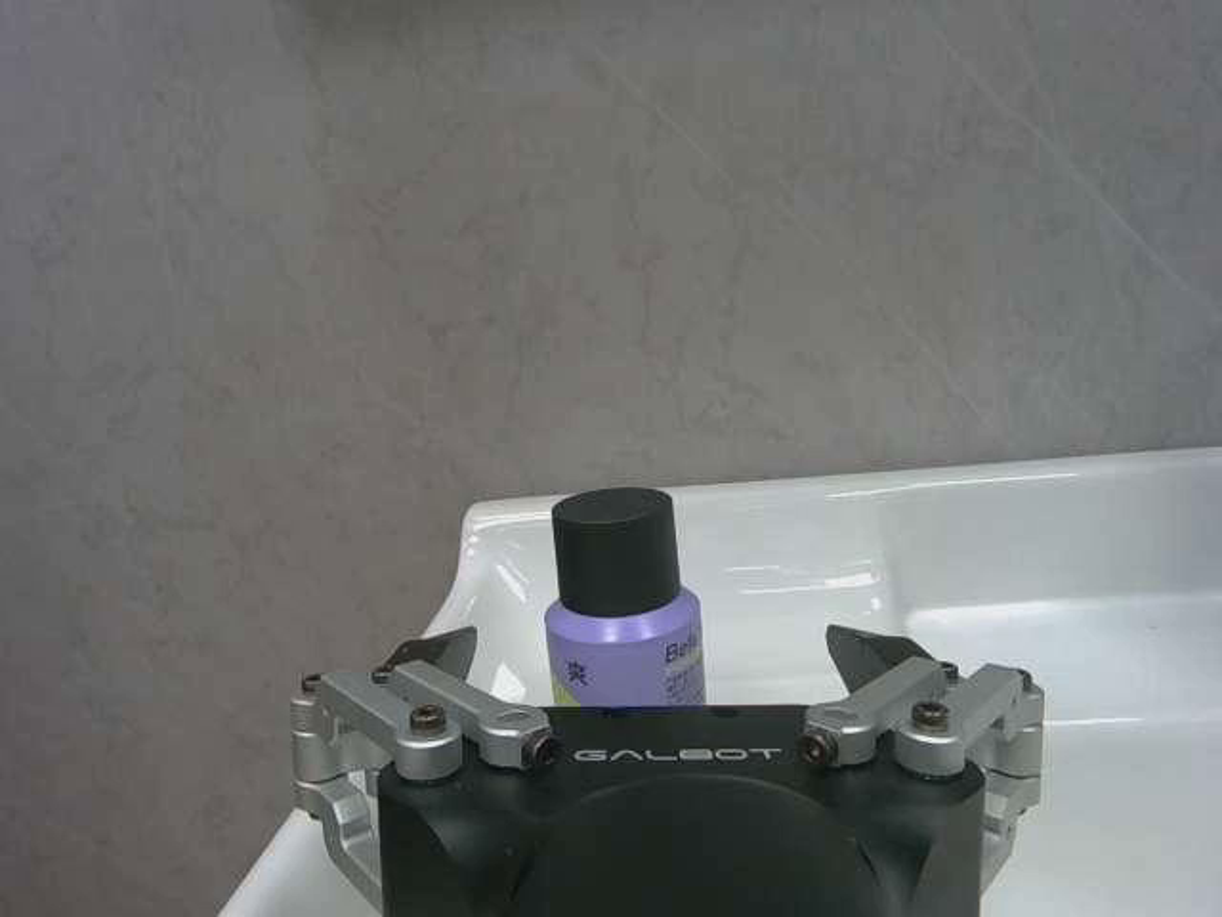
Q1. If I'm looking through this camera, how far away is the small lilac bottle at pixel (x=625, y=648) in millimetres? Leave out the unit.
A1. 198

Q2. Edge to edge, how wide is the black cap at pixel (x=617, y=554) in millimetres? Leave out the unit.
A2. 33

Q3. From the camera, how far is the black cap at pixel (x=617, y=554) in millimetres? Leave out the unit.
A3. 200

